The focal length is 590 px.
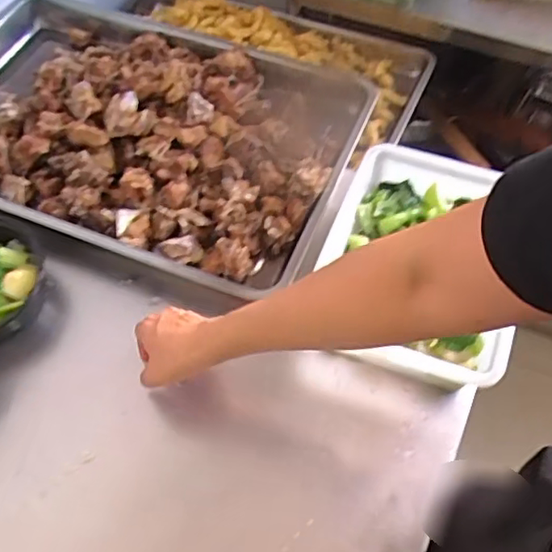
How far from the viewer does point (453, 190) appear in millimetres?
726

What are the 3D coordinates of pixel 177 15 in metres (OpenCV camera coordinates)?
(-0.168, -0.445, 1.030)

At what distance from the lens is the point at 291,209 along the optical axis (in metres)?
0.735

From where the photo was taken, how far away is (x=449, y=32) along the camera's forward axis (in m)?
1.052

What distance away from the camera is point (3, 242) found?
71.8 cm

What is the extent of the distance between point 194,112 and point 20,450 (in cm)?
47.0

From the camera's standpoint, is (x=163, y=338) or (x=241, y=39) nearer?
(x=163, y=338)

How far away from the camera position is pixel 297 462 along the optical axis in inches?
24.12

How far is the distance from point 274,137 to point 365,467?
453 millimetres

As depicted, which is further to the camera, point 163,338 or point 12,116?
point 12,116

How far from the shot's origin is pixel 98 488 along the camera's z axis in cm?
57.7

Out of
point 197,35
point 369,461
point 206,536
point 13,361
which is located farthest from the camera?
point 197,35

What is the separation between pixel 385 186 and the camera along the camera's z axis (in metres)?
0.738

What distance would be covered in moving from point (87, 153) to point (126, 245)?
0.455 ft

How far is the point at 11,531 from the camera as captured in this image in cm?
56.2

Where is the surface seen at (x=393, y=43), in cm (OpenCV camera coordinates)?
(20.9, -41.4, 107.3)

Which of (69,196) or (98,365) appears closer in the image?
(98,365)

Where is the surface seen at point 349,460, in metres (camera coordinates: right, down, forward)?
(0.077, 0.193, 0.616)

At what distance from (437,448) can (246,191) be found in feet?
1.250

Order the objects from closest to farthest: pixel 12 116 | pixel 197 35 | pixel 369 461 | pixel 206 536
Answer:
pixel 206 536
pixel 369 461
pixel 12 116
pixel 197 35

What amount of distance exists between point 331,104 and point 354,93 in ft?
0.120

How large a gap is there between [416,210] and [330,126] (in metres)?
0.236

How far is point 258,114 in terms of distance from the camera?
867 millimetres
